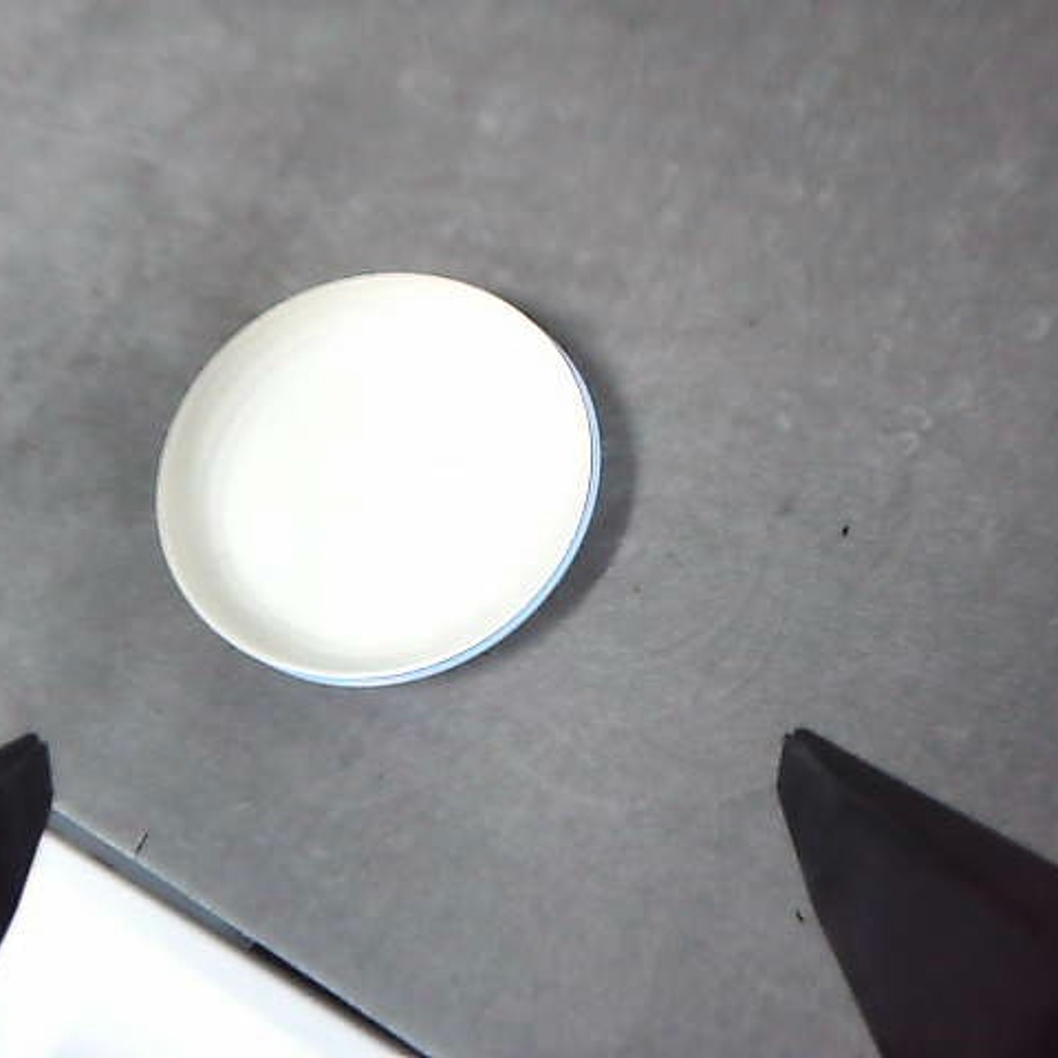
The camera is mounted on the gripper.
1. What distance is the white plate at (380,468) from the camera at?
47.1 cm
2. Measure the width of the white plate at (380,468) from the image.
19.8 cm
